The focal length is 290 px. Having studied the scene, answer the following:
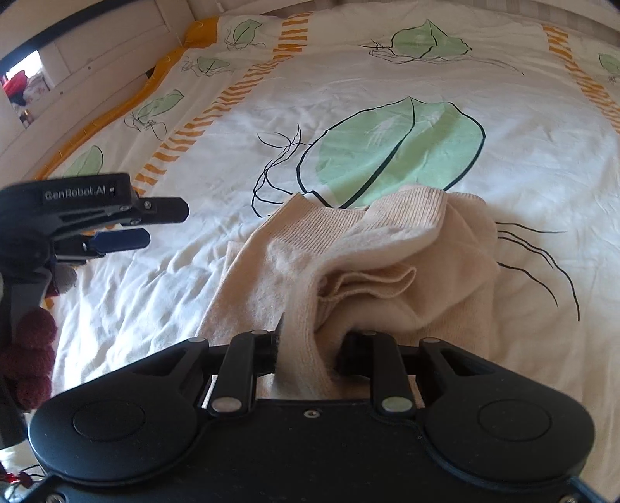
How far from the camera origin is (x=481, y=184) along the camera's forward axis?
0.249 metres

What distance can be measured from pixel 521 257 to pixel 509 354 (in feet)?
0.275

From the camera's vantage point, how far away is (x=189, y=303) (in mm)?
261

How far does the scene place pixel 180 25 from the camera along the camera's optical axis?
860mm

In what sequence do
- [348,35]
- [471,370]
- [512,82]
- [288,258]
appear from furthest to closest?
[348,35] > [512,82] > [288,258] > [471,370]

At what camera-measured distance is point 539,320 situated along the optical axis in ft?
0.497

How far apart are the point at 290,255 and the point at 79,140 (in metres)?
0.834

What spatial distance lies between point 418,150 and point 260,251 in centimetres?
21.4

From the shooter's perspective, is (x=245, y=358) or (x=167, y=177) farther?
(x=167, y=177)

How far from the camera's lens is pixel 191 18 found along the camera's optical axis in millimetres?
887

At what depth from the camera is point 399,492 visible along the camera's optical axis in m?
0.033

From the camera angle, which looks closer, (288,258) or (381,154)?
(288,258)

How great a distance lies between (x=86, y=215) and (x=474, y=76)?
2.031 ft

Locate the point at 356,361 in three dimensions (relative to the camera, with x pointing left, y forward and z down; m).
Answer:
(-0.015, 0.096, 0.038)

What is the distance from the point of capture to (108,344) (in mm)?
252

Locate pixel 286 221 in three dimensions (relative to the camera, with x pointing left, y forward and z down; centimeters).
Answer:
(2.5, 27.4, -3.0)

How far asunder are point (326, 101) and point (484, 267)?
0.438 meters

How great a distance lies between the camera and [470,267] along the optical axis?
143mm

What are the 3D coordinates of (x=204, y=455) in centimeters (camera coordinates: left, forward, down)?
(2.0, 4.1, 3.7)

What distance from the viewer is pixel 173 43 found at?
861 millimetres

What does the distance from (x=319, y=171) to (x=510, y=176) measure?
0.741ft

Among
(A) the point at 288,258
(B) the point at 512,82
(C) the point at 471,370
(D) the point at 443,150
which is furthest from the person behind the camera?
(B) the point at 512,82

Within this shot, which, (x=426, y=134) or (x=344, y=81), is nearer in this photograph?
(x=426, y=134)
